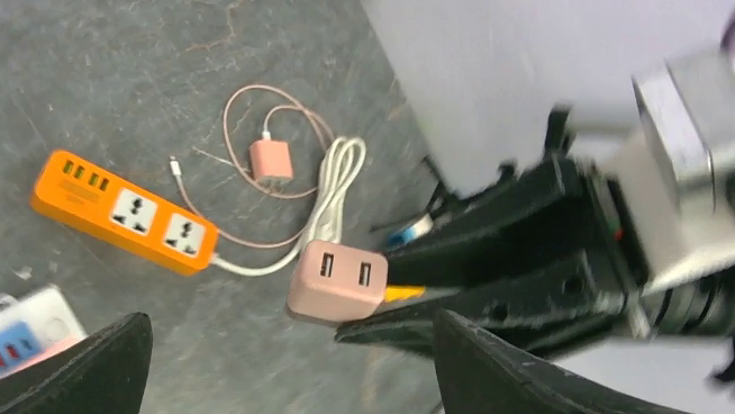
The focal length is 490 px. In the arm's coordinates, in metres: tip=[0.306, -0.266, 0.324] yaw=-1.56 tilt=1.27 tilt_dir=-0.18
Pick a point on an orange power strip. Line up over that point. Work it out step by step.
Orange power strip: at (81, 196)
Spot straight below the gripper: (92, 390)
Error right in the image ≈ -0.034 m
Error up in the image ≈ 0.153 m
Image right, in the arm's axes = (cos(yaw), sin(yaw)) = (cos(-1.56), sin(-1.56)) = (0.011, -1.000)
Image up, in the arm's axes = (-sin(yaw), cos(yaw)) = (1.000, 0.011)
Move = error right · image right + error up · image up = -0.034 · (0.011, -1.000) + 0.153 · (1.000, 0.011) = (0.153, 0.036) m
Target = tip + move = (0.306, -0.266) + (0.153, 0.036) = (0.459, -0.230) m
Distance to move = √(0.153² + 0.036²) = 0.157 m
Lined up before the move (within 0.02 m)? 0.157 ≥ 0.02, so no
